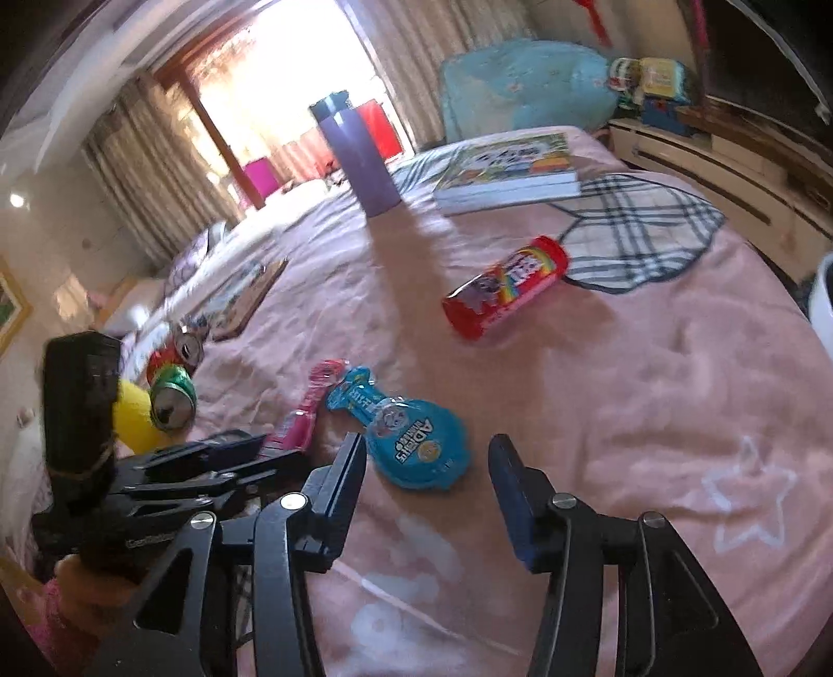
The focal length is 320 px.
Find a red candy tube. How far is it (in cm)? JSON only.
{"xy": [505, 287], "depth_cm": 18.5}
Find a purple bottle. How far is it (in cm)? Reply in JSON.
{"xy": [360, 157], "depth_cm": 36.6}
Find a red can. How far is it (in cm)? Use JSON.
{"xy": [175, 352], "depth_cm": 32.8}
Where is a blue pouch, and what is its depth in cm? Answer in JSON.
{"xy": [412, 438], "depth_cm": 13.7}
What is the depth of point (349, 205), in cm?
51.1
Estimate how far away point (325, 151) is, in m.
2.91
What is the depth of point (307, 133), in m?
2.69
